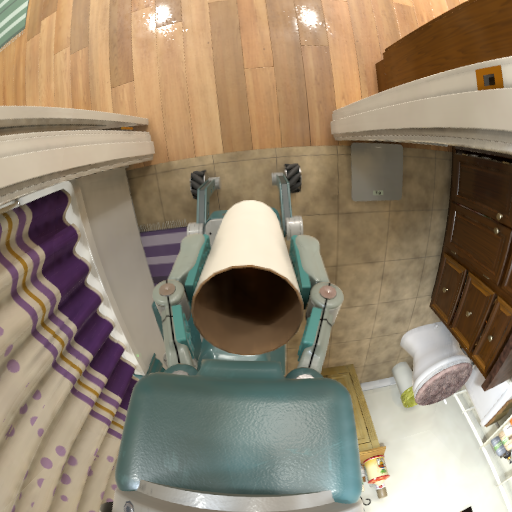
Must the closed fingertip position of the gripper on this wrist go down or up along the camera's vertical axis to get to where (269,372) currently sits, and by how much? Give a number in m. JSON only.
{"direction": "down", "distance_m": 0.028}

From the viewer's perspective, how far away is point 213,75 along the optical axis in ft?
3.28

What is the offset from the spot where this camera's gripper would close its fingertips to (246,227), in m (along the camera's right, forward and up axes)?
(-0.001, -0.001, 0.015)

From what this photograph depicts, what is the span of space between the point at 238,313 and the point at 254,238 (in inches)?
1.61

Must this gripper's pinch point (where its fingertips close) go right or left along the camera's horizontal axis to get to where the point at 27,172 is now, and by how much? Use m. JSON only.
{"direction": "left", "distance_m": 0.520}

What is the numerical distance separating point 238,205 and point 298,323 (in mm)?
97

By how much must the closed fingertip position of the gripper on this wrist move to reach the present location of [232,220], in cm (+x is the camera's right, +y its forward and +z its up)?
(-1.0, 1.6, 2.0)

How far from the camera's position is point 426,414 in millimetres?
1424

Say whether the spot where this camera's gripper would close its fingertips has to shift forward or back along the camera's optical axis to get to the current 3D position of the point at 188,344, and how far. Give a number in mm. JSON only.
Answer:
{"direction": "back", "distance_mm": 39}

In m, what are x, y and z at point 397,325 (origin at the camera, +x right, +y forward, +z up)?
(1.009, 1.596, -0.496)

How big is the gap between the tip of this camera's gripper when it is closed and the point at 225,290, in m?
0.03

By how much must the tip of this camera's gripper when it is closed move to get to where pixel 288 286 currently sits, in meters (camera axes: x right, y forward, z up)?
(0.019, 0.001, -0.013)

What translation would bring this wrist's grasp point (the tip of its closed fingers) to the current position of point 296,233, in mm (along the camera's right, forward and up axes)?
(147, 784, 81)

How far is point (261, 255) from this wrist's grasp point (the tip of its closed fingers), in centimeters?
2.9

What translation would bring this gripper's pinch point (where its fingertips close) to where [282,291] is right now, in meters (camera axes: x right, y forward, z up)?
(0.016, 0.007, -0.016)

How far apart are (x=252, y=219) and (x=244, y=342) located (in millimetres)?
61

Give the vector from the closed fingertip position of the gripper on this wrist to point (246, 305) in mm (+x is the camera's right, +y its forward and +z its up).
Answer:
(-2, 12, -24)

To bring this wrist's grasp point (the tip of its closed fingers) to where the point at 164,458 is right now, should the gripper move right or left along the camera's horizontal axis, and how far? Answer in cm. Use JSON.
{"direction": "left", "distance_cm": 1.6}

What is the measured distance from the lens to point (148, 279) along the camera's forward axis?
1347 millimetres

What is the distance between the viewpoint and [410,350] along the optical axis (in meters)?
1.54
